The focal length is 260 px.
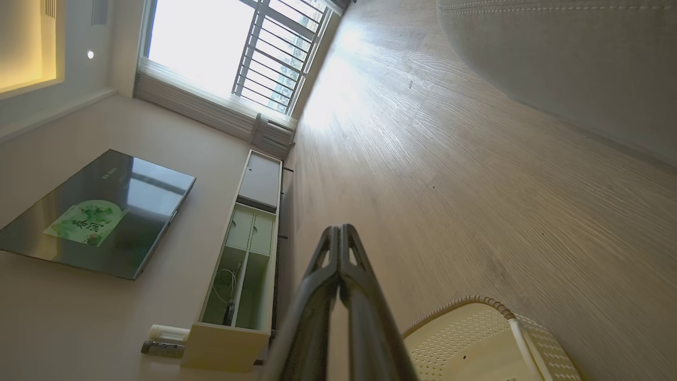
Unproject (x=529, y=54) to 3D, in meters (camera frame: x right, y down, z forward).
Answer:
(0.181, -0.128, 0.241)

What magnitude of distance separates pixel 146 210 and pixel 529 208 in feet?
7.327

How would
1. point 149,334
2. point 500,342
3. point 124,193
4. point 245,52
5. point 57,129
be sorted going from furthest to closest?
point 245,52 > point 57,129 > point 124,193 > point 149,334 > point 500,342

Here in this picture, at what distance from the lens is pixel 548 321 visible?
0.411m

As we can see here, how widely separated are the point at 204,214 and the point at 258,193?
0.510 meters

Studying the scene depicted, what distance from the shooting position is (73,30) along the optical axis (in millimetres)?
2477

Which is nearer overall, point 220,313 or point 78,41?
point 220,313

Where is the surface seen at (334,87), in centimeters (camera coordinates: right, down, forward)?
(-3.5, -91.2, 233.0)

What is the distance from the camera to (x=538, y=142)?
1.694 feet

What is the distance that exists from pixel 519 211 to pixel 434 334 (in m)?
0.289

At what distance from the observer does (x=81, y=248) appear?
4.776 ft

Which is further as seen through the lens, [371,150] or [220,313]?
[220,313]

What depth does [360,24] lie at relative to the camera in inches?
84.50

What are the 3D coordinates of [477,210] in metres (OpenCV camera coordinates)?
(0.321, 0.048, 0.601)

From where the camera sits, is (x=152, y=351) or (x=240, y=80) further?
(x=240, y=80)

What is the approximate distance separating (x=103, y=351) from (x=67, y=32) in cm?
307.1

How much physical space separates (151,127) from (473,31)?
139.59 inches

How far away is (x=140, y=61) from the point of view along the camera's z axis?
3.335m

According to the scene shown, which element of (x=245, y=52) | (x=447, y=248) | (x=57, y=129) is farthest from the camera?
(x=245, y=52)

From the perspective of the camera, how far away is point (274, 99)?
3785 mm

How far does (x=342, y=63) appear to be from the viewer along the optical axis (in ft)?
7.554

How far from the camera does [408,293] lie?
2.392ft

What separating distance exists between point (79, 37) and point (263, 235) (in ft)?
9.870
